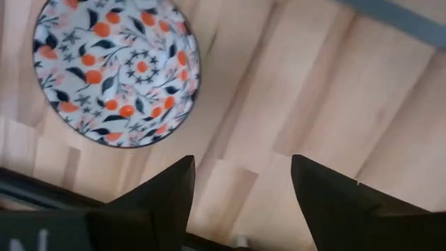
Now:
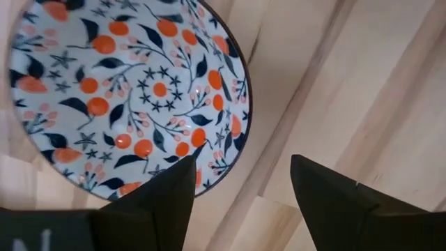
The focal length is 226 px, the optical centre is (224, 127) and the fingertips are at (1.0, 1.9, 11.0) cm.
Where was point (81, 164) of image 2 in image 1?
[79, 115]
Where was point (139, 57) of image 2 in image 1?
[127, 41]
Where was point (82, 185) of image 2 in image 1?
[78, 129]
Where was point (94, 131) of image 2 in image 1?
[89, 94]
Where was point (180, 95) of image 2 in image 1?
[158, 71]
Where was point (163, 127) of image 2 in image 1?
[143, 96]
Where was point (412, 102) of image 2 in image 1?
[331, 82]
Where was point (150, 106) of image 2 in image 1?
[134, 79]
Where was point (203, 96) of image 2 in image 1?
[174, 72]
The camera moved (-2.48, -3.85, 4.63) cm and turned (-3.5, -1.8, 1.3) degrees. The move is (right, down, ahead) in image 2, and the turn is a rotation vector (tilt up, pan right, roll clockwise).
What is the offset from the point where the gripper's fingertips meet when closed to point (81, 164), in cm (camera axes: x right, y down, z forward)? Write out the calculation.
In image 1: (79, 115)
Lens distortion: small
Without the rotation = (79, 115) rotated by (3.5, 1.8, -1.3) degrees = (88, 105)
Shift in y = 105 − 164 = -59 px
Pixels from centre = 105 − 127 = -22 px
Depth = (focal length × move down − pixels from centre × move ahead) ÷ shift = (226 × (-3.85) − (-22) × 4.63) ÷ (-59) = (-870.1 − (-101.86)) ÷ (-59) = -768.24 ÷ (-59) = 13.0 cm
Right of the camera = (x − centre x) × depth ÷ focal length = (81 − 224) × 13.0 ÷ 226 = -8.2 cm
Down from the camera = (y − centre y) × depth ÷ focal length = (164 − 127) × 13.0 ÷ 226 = 2.1 cm
Offset = (right, down, depth) − fingertips = (-8.2, 2.1, 13.0) − (1.0, 1.9, 11.0) = (-9.2, 0.2, 2.0) cm
Between the fingers? no
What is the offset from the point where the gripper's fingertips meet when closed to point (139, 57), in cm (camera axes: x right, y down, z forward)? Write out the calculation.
In image 1: (127, 41)
Lens distortion: small
Without the rotation = (127, 41) rotated by (3.5, 1.8, -1.3) degrees = (131, 28)
Shift in y = 28 − 57 = -29 px
Pixels from centre = 28 − 127 = -99 px
Depth = (focal length × move down − pixels from centre × move ahead) ÷ shift = (226 × (-3.85) − (-99) × 4.63) ÷ (-29) = (-870.1 − (-458.37)) ÷ (-29) = -411.73 ÷ (-29) = 14.2 cm
Right of the camera = (x − centre x) × depth ÷ focal length = (139 − 224) × 14.2 ÷ 226 = -5.3 cm
Down from the camera = (y − centre y) × depth ÷ focal length = (57 − 127) × 14.2 ÷ 226 = -4.4 cm
Offset = (right, down, depth) − fingertips = (-5.3, -4.4, 14.2) − (1.0, 1.9, 11.0) = (-6.3, -6.3, 3.2) cm
Between the fingers? no
